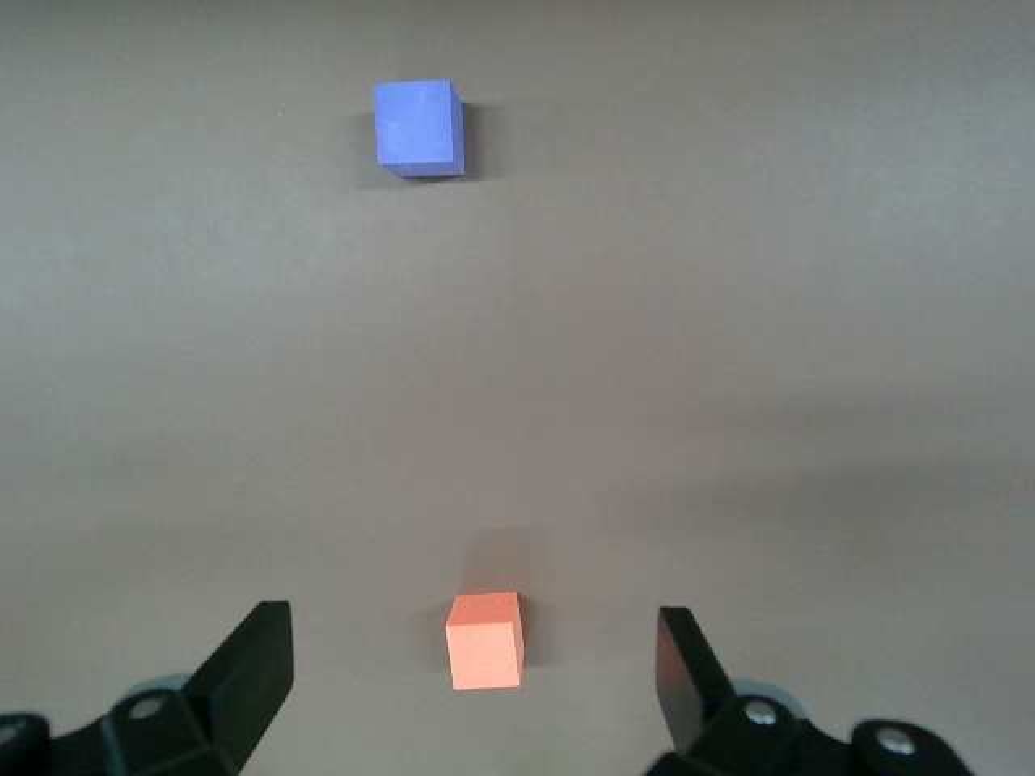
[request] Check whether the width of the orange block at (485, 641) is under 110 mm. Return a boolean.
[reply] True
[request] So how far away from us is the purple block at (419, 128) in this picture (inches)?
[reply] I'd say 19 in.
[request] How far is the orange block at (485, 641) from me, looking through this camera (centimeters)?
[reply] The depth is 55 cm.
